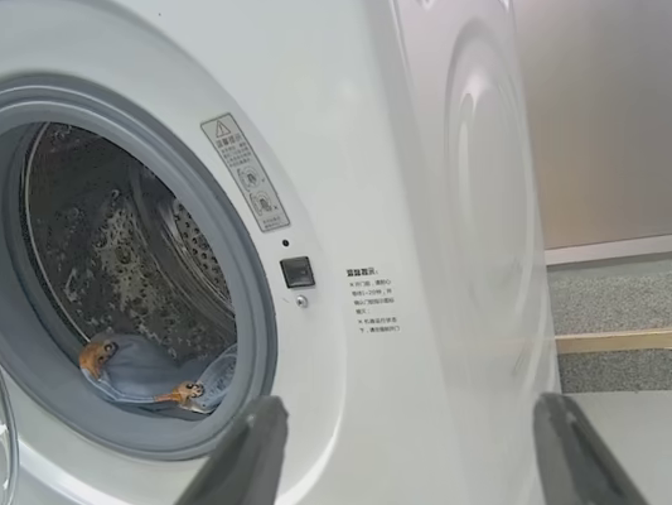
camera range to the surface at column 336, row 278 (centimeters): 43
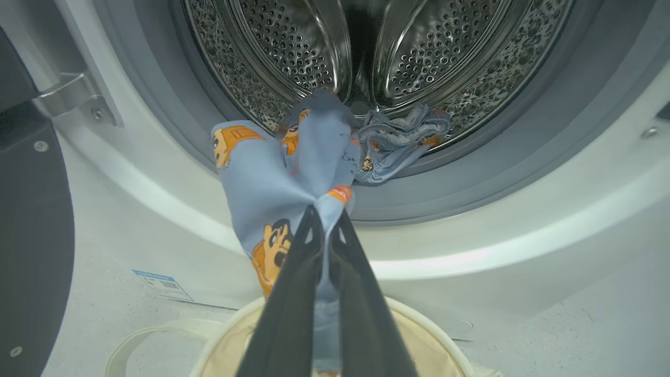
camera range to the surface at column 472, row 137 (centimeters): 25
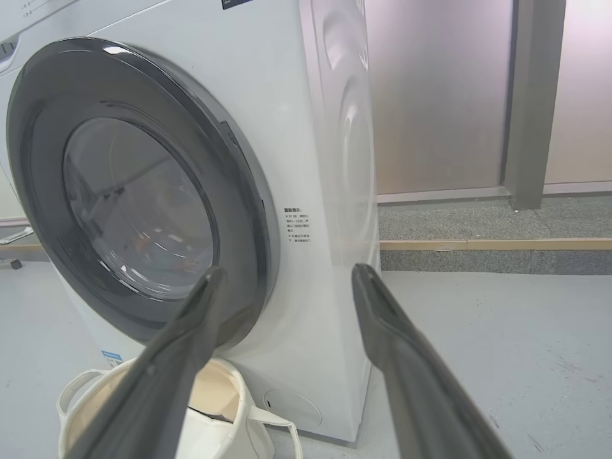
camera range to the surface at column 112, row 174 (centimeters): 49
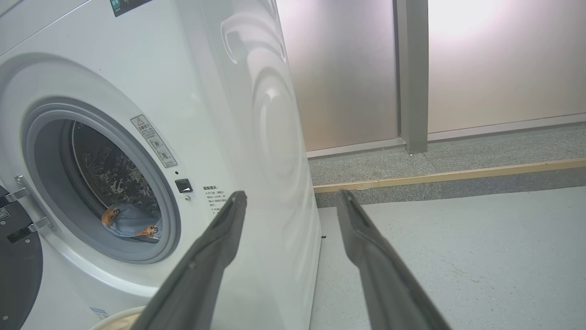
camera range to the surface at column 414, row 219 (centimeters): 86
